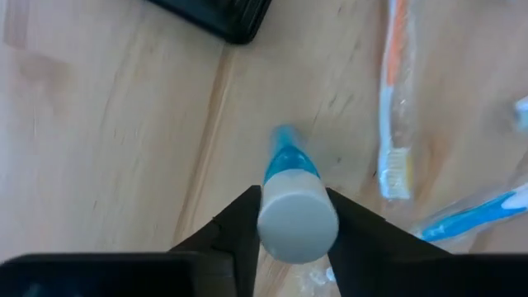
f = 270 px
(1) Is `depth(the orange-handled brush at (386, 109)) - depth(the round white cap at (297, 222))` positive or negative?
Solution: positive
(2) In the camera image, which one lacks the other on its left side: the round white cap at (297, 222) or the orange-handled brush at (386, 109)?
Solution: the round white cap
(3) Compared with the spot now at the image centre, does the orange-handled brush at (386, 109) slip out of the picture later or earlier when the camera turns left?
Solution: earlier
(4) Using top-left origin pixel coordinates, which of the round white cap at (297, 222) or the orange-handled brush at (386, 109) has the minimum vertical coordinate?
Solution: the orange-handled brush
